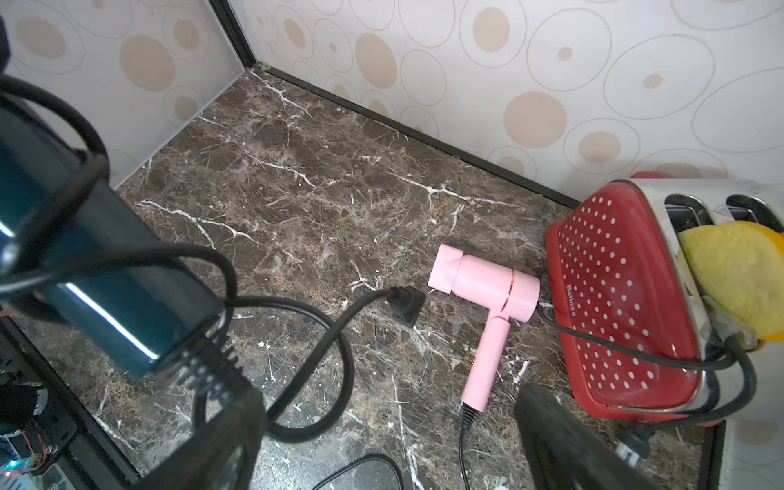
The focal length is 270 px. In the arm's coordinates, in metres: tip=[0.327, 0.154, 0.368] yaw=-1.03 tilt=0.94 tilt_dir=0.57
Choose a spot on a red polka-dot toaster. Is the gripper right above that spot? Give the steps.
Red polka-dot toaster: pixel (624, 288)
Where the gripper would land: (401, 395)
Gap right in the picture ≈ 0.249 m
Gap up in the picture ≈ 0.101 m
Picture right, in the arm's axes = (cos(yaw), sin(yaw)) = (cos(-1.03), sin(-1.03)) = (0.515, -0.857)
Picture up, in the arm's axes = (-sin(yaw), cos(yaw)) = (0.857, 0.515)
Move = gap right × picture right + gap up × picture up = 0.249 × (0.515, -0.857) + 0.101 × (0.857, 0.515) = (0.215, -0.161) m
Goal = tip + move = (0.327, 0.154) + (0.215, -0.161) = (0.542, -0.007) m
Length of the move = √(0.215² + (-0.161)²) = 0.269 m
Lined up (within 0.02 m)? 0.269 ≥ 0.02, so no
